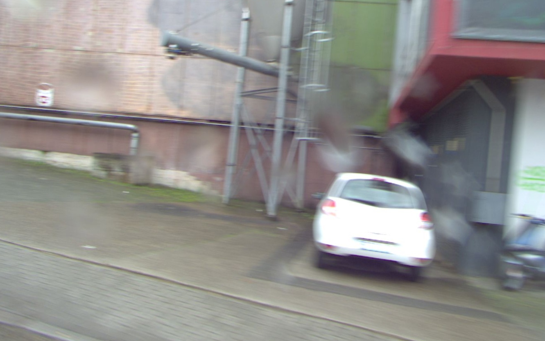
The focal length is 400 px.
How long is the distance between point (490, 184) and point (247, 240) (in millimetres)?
4703

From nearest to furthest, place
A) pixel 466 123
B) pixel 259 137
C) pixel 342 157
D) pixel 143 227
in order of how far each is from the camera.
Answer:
pixel 466 123 → pixel 143 227 → pixel 259 137 → pixel 342 157

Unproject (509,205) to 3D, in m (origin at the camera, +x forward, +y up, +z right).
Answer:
(6.37, -0.56, 3.90)

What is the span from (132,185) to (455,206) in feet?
36.2

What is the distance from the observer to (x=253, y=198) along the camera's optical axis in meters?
15.0

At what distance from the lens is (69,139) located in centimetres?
1639

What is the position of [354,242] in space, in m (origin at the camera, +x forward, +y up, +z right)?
(5.67, -0.98, 1.17)

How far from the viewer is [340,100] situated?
577 inches

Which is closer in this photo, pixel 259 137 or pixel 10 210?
pixel 10 210

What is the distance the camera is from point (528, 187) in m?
6.55

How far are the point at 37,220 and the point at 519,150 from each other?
867 centimetres

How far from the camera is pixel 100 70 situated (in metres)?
16.5

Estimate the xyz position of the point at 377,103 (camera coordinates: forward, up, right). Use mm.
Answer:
(14397, 2343, 3818)

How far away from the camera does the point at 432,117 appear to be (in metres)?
10.2

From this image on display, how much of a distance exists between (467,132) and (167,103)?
38.6 ft

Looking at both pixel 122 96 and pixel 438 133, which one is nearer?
pixel 438 133

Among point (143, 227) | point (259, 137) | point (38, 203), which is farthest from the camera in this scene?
point (259, 137)

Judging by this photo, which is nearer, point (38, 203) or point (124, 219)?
point (124, 219)

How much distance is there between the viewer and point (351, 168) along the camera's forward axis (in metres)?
14.3

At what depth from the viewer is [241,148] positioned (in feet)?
49.5

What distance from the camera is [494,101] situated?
6.59 meters

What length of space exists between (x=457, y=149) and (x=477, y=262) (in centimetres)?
223

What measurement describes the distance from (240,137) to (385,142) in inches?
208
